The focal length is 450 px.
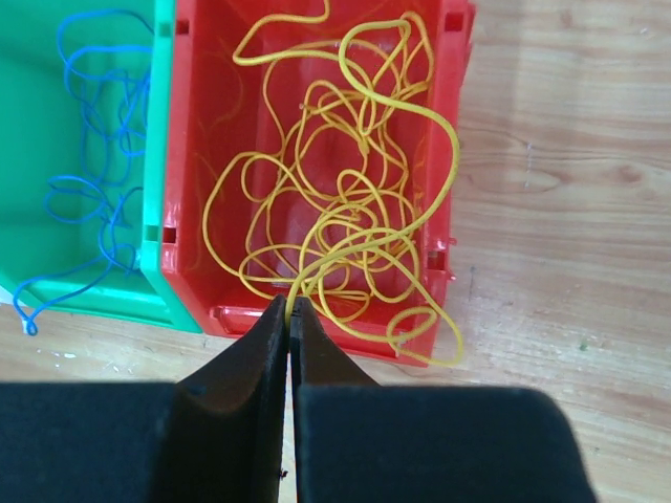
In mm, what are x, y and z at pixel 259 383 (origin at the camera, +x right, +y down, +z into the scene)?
(-13, 23, 77)

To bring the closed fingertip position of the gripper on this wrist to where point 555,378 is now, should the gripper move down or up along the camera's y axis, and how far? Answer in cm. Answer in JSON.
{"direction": "down", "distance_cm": 4.8}

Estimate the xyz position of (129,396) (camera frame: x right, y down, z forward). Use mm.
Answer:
(-15, 11, 33)

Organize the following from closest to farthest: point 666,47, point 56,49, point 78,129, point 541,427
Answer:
point 541,427 → point 666,47 → point 56,49 → point 78,129

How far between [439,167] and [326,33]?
122 millimetres

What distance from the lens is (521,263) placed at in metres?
0.240

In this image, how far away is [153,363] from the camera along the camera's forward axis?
28.9 centimetres

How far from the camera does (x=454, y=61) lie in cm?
16.8

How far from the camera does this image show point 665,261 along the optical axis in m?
0.227

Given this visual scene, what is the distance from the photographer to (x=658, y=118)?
224mm

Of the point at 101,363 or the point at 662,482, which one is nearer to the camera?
the point at 662,482

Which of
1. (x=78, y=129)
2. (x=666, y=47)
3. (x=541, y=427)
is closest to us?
(x=541, y=427)

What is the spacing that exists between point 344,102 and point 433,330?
0.407 ft

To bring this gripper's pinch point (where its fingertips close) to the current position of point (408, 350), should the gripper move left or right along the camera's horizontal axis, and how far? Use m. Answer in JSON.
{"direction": "right", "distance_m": 0.047}

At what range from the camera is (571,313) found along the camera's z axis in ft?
0.776

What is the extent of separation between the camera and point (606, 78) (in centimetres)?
22.7

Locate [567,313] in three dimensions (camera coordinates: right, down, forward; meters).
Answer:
(0.119, 0.032, 0.237)

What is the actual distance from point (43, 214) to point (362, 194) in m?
0.190

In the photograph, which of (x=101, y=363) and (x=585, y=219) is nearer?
(x=585, y=219)

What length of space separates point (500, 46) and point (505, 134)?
45mm

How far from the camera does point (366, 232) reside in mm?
226

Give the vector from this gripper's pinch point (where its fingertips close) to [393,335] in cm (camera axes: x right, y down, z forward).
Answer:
(4.0, 2.0, 5.9)

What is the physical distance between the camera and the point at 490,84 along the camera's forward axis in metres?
0.238

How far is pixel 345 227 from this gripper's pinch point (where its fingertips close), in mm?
100
